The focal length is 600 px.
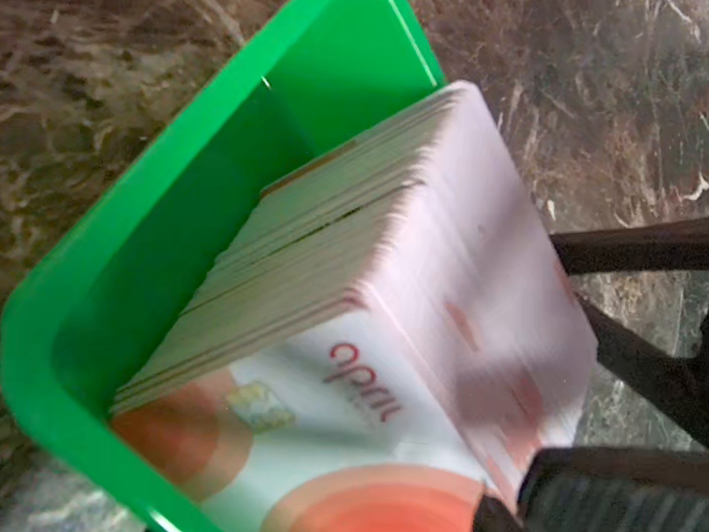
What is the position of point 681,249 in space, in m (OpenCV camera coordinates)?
(0.082, -0.005, 0.155)

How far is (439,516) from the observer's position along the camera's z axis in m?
0.107

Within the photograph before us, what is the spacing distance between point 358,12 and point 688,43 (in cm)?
37.5

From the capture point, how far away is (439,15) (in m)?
0.193

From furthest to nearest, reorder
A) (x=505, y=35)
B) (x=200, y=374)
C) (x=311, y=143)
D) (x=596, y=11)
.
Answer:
(x=596, y=11)
(x=505, y=35)
(x=311, y=143)
(x=200, y=374)

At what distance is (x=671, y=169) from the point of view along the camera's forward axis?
1.216 ft

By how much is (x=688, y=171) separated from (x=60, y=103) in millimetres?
399

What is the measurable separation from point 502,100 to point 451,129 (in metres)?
0.120

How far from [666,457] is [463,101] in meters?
0.067

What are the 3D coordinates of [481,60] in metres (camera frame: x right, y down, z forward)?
(0.045, -0.070, 0.212)

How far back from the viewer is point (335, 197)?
0.379 ft

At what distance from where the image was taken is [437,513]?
0.107 m

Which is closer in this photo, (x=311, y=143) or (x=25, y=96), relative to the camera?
(x=25, y=96)

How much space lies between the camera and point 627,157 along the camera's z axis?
31.8 cm

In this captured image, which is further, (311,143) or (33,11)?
(311,143)

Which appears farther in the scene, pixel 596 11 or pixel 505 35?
pixel 596 11

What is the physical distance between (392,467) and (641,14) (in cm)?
33.3

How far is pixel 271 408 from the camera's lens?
0.326 ft

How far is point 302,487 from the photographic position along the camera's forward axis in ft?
0.352

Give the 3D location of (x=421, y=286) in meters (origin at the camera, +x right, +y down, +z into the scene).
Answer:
(0.010, 0.003, 0.098)

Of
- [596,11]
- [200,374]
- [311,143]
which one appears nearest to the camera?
[200,374]

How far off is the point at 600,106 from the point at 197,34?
22.8 cm

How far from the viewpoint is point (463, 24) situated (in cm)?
20.3
